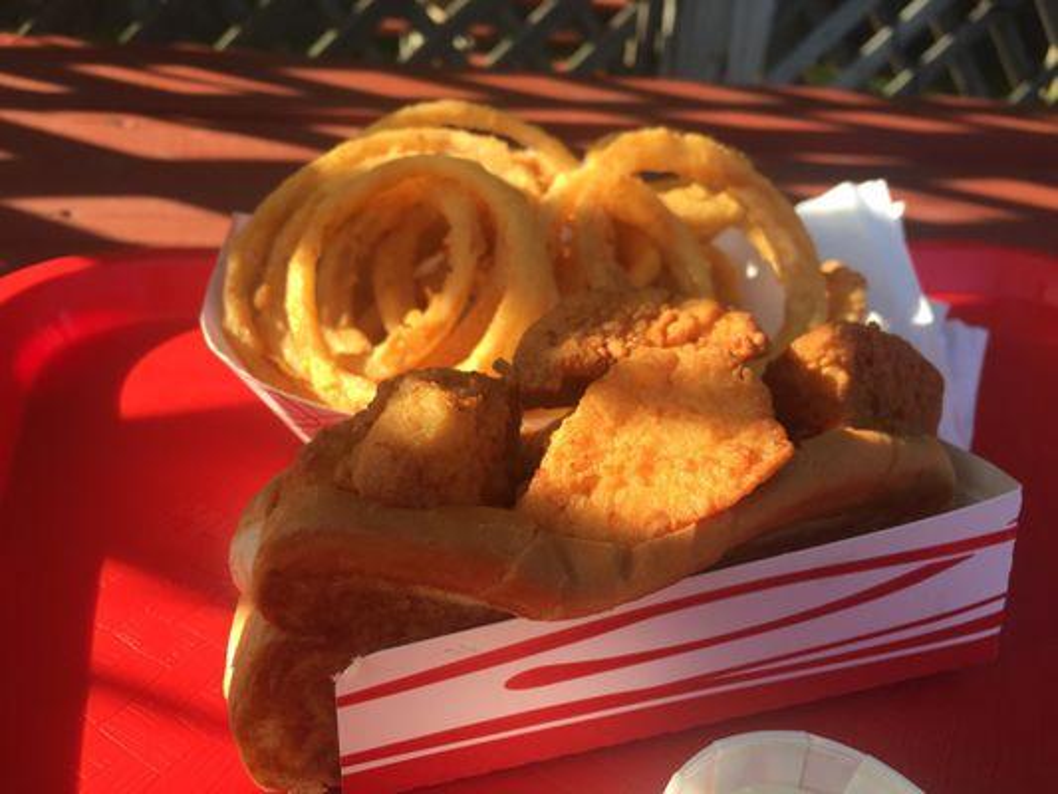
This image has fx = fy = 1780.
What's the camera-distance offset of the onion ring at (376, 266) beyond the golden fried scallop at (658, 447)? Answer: approximately 13.2 cm
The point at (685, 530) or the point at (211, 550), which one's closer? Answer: the point at (685, 530)
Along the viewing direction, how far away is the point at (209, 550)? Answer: approximately 44.6 cm
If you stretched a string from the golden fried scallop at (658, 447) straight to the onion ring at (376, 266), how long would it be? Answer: approximately 15.5 cm
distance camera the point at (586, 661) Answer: approximately 37.3 cm
